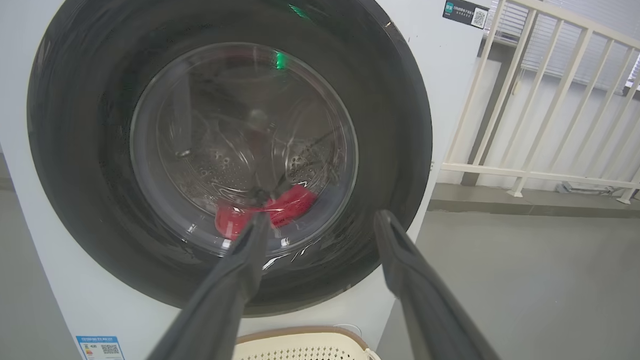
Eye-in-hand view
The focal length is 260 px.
What is the distance between the camera and pixel x=145, y=347 in cm? Answer: about 44.6 cm
What distance separates the cream railing at x=542, y=96 from the camera in cm? Answer: about 143.2 cm
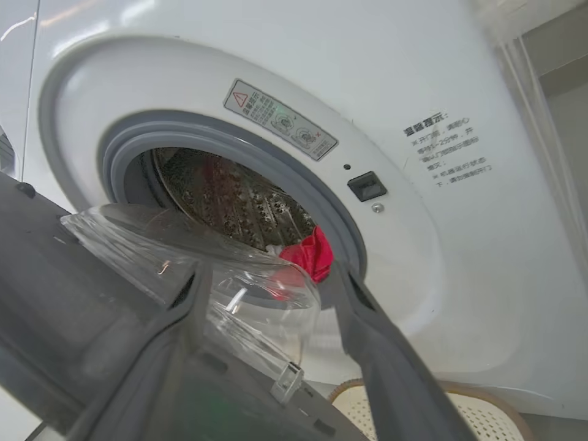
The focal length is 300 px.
What is the distance between the camera and the washing machine at x=483, y=245 in cm? Answer: about 21.2 cm
What distance separates the clothes at x=307, y=254 from the camera in cm? Answer: about 40.4 cm
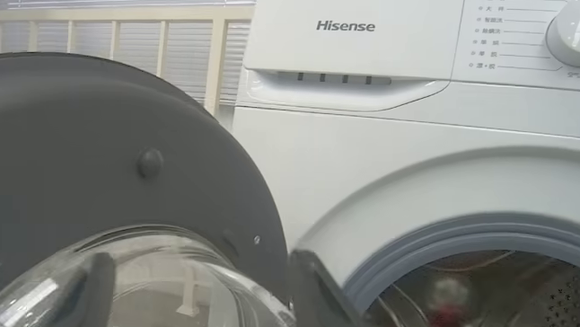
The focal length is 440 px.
What is the distance between the camera and pixel x=542, y=66 in cm? Answer: about 41.8 cm
What distance separates pixel x=533, y=4 from the camera in cm? Answer: about 42.8 cm
